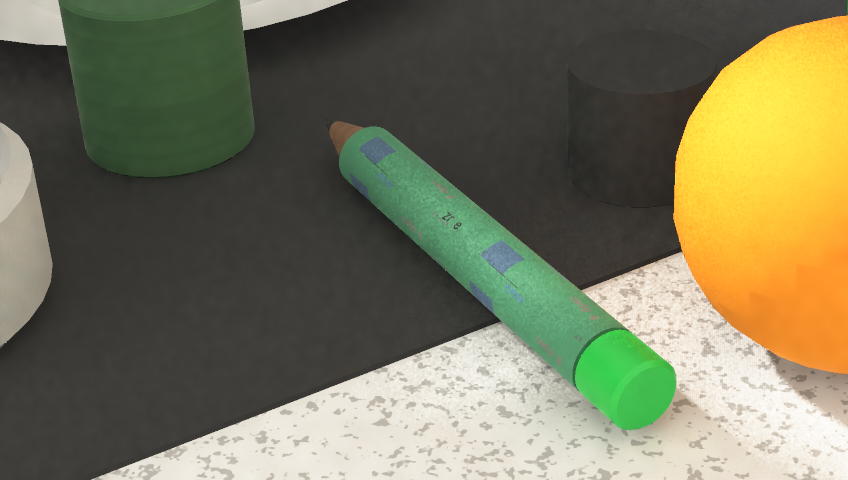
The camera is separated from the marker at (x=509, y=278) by 13.7 inches.
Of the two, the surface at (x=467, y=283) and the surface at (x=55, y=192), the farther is the surface at (x=55, y=192).
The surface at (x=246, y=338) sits 14.2 inches from the camera.
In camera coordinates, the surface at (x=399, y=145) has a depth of 15.8 inches.
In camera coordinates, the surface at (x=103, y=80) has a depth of 16.2 inches.
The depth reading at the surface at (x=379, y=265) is 15.1 inches.
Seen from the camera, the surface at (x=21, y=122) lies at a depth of 18.0 inches.
